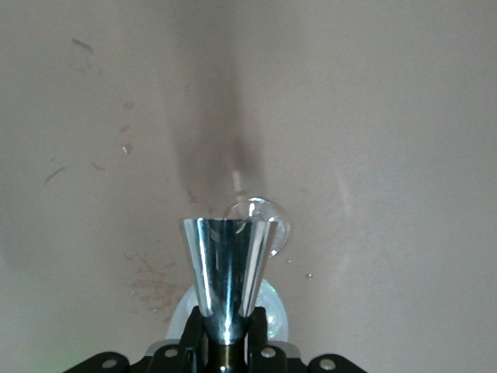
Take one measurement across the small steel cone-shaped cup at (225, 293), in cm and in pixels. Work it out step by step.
Physical size ≈ 4.9 cm
Edges: (224, 344), (228, 220)
Size in the image = √((228 − 224)² + (344 − 220)²) = 124 px
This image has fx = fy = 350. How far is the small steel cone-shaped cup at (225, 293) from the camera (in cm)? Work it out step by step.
Distance = focal length × physical size / size in the image = 350 × 4.9 / 124 = 13.8 cm
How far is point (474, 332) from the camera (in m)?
0.37
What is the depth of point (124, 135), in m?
0.33
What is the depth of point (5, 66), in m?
0.32
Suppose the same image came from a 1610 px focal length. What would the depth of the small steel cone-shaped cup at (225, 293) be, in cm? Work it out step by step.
Distance = focal length × physical size / size in the image = 1610 × 4.9 / 124 = 63.6 cm
